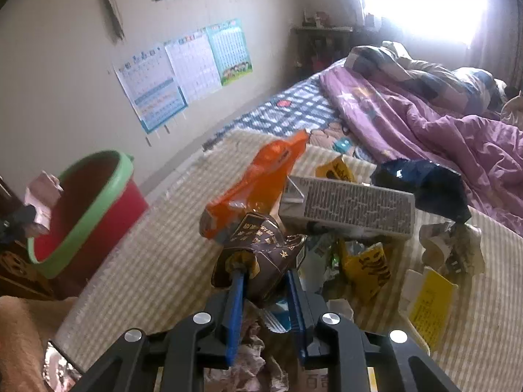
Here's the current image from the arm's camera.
**Question:** What width must the gripper clear to close on the box located at column 313, row 204? Round it. Spell it out.
**Answer:** four centimetres

